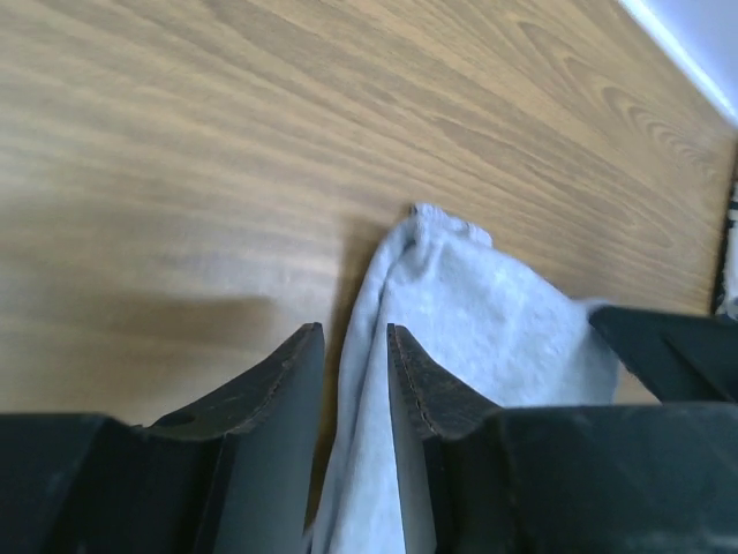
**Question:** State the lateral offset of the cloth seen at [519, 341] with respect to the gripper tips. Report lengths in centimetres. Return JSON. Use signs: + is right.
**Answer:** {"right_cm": 8.3}

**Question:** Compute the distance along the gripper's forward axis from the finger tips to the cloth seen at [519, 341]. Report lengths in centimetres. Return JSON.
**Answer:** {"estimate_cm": 4.3}

